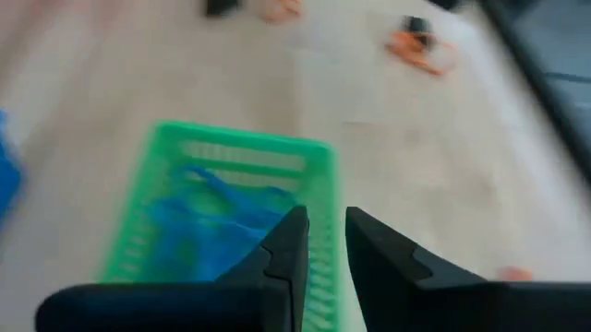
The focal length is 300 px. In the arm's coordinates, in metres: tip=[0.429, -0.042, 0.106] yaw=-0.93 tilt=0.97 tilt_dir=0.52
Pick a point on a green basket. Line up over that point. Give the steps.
Green basket: pixel (257, 160)
Where the gripper would land: (282, 286)
Offset right in the image ~ -0.025 m
Offset up in the image ~ 0.071 m
Image right, in the arm's axes = (cos(yaw), sin(yaw)) = (cos(-0.93), sin(-0.93)) = (0.598, -0.802)
Image up, in the arm's axes = (-sin(yaw), cos(yaw)) = (0.802, 0.598)
Move = offset right * image right + offset up * image up = -0.025 * (0.598, -0.802) + 0.071 * (0.802, 0.598) = (0.042, 0.063) m
Target = tip + move = (0.429, -0.042) + (0.042, 0.063) = (0.471, 0.021) m
Distance to move = sqrt(0.042**2 + 0.063**2) = 0.076 m
Already lined up (within 0.02 m)? 0.076 >= 0.02, so no
